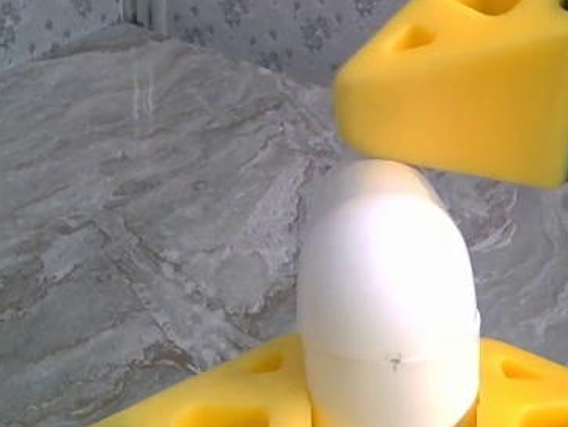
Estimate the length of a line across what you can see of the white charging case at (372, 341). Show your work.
True size: about 1.9 cm
Endpoints: (302, 341), (479, 341)
Size in pixels = 479 - 302 = 177 px
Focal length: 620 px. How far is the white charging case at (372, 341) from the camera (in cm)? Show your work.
Depth = focal length * true size / size in pixels = 620 * 1.9 / 177 = 6.7 cm
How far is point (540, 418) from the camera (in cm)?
7.0
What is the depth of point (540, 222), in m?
0.58
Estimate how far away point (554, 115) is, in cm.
8.9
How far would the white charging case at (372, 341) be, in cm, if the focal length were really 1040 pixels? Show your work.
Depth = focal length * true size / size in pixels = 1040 * 1.9 / 177 = 11.2 cm
